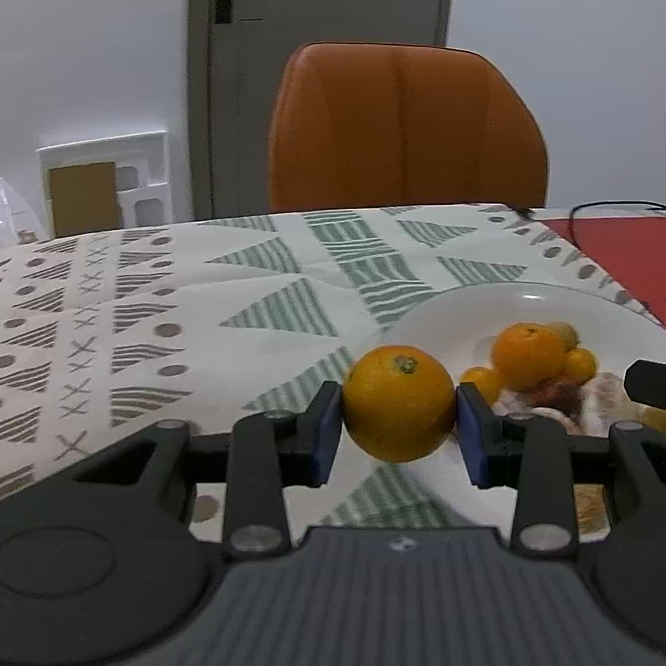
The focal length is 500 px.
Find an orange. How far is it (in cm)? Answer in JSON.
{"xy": [397, 391], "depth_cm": 13.5}
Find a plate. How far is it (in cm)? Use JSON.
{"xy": [456, 326], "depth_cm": 29.9}
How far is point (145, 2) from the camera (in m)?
1.21
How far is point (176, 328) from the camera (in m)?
0.30
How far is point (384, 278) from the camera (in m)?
0.38
